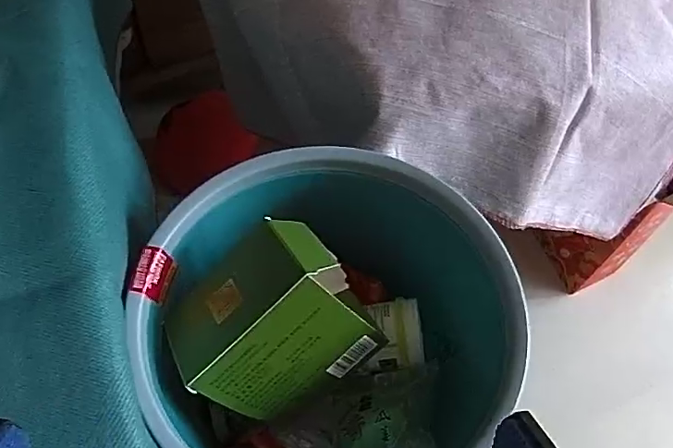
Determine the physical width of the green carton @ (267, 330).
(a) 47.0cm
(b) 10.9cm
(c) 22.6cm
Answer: (b) 10.9cm
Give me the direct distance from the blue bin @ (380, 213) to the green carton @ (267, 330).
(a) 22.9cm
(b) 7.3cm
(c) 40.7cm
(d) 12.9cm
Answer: (d) 12.9cm
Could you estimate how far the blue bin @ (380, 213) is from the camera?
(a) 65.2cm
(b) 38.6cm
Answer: (b) 38.6cm
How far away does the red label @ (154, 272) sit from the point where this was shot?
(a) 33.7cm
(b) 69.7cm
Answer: (a) 33.7cm
